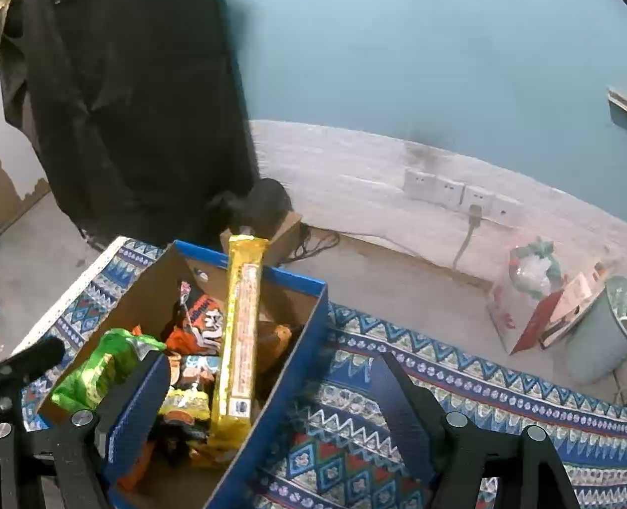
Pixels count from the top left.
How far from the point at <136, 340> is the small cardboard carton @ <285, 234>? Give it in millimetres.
approximately 741 millimetres
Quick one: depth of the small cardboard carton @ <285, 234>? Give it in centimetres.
approximately 99.1 centimetres
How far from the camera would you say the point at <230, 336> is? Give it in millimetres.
approximately 270 millimetres
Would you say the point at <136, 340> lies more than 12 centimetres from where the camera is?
yes
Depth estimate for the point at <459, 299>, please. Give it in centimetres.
approximately 89.6 centimetres
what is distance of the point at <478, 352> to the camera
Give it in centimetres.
approximately 76.7 centimetres
